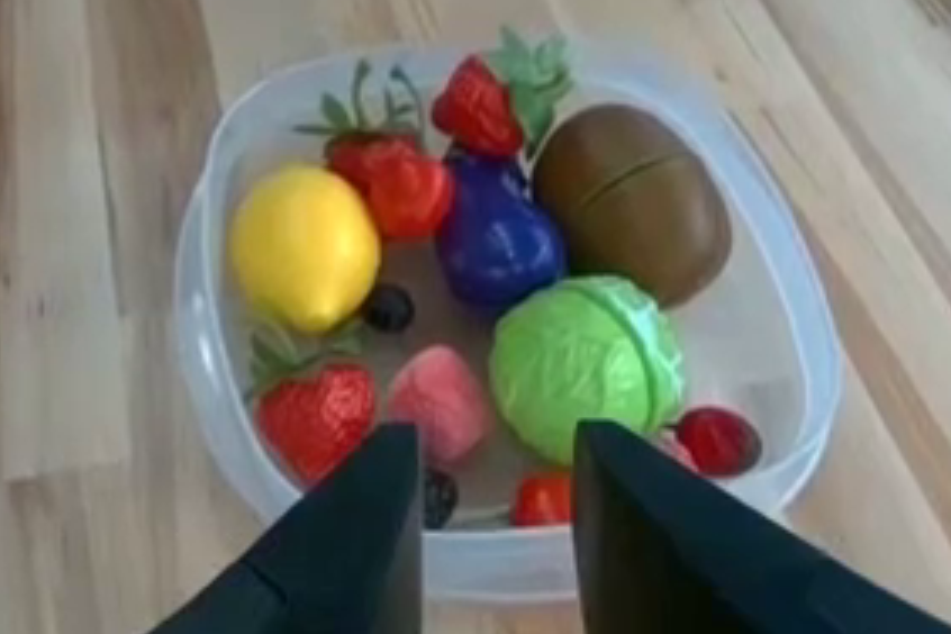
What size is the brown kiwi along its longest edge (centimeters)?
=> Looks like 6.4 centimetres.
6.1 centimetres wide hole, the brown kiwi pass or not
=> Yes.
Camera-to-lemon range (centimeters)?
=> It's 30.5 centimetres away.
